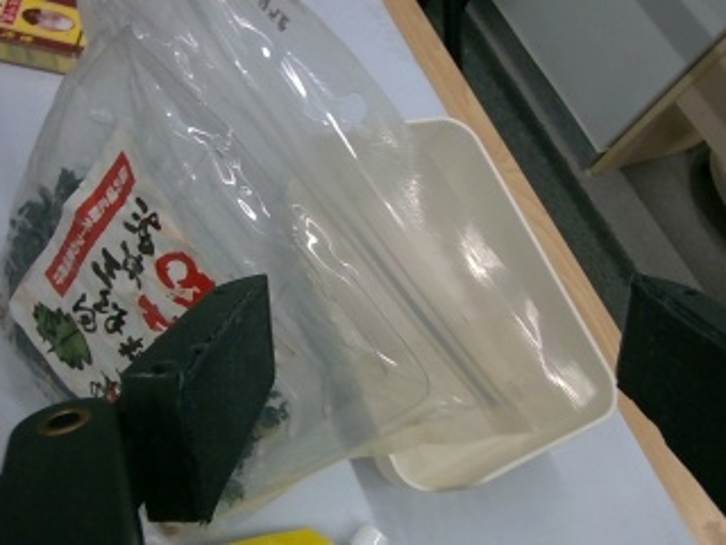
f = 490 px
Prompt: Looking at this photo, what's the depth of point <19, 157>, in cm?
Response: Approx. 35.4 centimetres

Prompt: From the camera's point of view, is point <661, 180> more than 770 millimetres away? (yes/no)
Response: Yes

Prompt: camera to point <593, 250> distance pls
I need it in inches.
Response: Approx. 52.8 inches

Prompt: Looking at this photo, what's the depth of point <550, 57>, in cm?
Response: Approx. 147.8 centimetres

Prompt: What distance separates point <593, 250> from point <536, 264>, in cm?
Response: Approx. 114.6 centimetres

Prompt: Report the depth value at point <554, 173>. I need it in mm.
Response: Approx. 1444 millimetres

